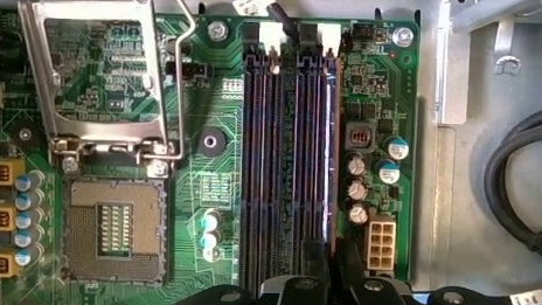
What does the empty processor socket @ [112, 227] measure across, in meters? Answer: Just about 0.041 meters.
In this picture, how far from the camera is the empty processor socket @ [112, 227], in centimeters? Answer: 18.3 centimeters.
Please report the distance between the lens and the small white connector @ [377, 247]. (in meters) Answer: It's 0.173 meters away.
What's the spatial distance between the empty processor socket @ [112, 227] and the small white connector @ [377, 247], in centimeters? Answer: About 10.4 centimeters, straight-line.
